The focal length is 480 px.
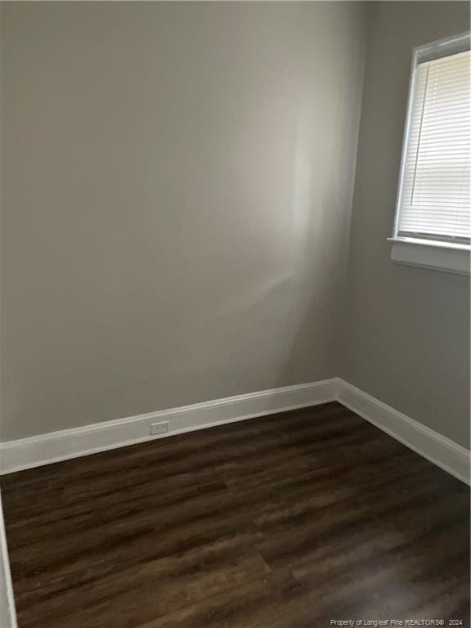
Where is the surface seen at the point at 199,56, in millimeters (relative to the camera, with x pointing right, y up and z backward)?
(-174, 1228, -2289)

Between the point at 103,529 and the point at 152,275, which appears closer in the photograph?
the point at 103,529

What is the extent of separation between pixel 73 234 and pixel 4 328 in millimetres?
527

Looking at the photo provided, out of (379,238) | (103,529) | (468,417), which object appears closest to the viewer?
(103,529)

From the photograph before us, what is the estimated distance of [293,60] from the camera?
2.52 meters

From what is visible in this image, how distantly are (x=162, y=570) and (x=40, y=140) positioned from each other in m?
1.81

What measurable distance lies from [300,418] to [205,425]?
1.94ft

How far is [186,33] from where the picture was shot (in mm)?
2236

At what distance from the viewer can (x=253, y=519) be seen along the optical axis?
2.05 meters

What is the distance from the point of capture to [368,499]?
2.20 m

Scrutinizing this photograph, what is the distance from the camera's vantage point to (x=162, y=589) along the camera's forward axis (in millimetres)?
1695

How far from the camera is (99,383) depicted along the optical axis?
2451 mm

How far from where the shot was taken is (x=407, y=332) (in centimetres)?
262

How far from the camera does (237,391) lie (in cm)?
284

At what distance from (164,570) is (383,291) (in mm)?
1837

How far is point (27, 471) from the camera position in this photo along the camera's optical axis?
2332 mm

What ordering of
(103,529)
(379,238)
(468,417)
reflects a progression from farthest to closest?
(379,238) → (468,417) → (103,529)

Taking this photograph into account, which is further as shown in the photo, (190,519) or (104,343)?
(104,343)

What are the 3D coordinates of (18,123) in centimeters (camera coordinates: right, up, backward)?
(-91, 79, -200)

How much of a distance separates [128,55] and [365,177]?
145cm

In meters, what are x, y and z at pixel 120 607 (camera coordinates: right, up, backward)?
(-0.39, -0.99, -1.62)

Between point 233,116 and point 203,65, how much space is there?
272 mm

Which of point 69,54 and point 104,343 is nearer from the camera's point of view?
point 69,54
